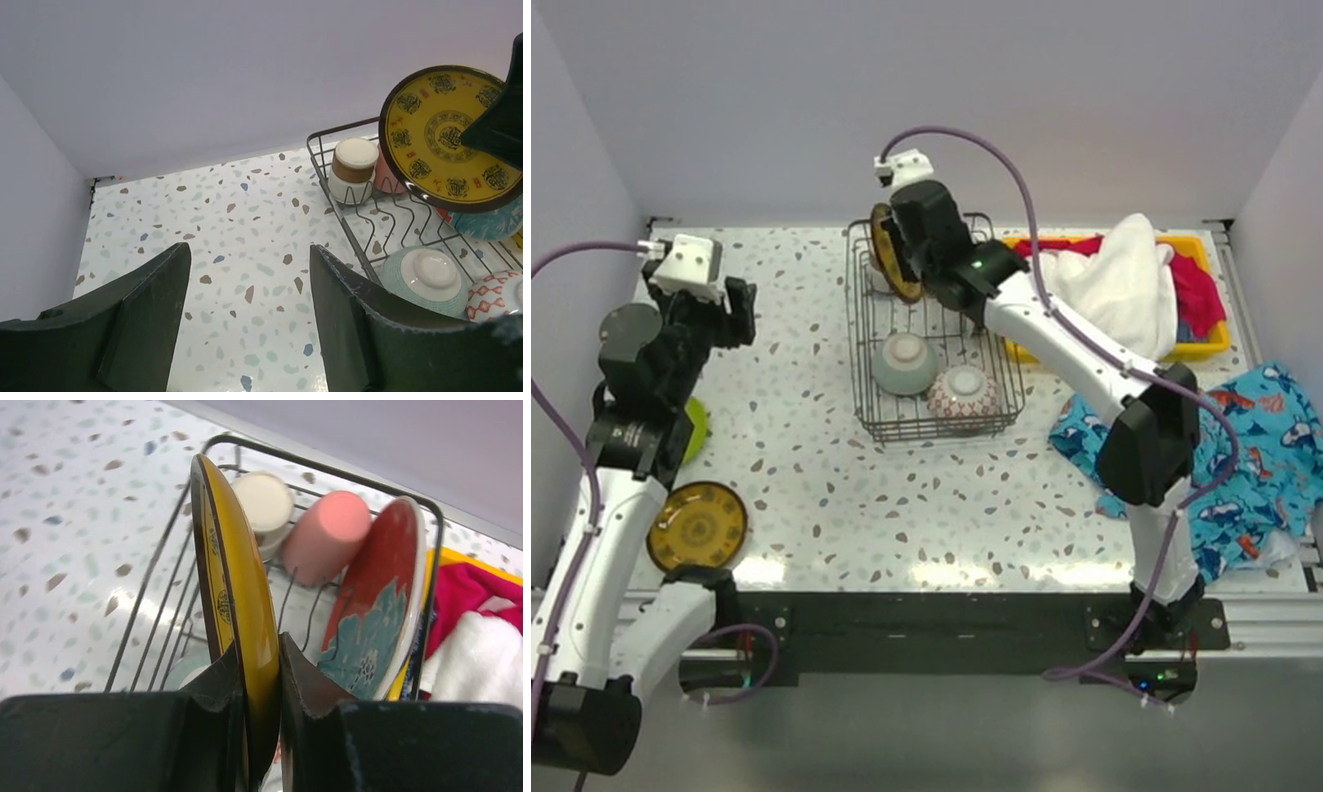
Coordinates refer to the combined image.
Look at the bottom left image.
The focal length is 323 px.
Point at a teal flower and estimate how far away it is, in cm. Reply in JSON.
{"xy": [375, 609], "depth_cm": 29.1}
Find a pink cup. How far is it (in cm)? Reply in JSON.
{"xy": [330, 535], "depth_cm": 29.2}
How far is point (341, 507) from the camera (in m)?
0.295
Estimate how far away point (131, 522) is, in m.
0.406
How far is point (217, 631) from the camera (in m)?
0.212
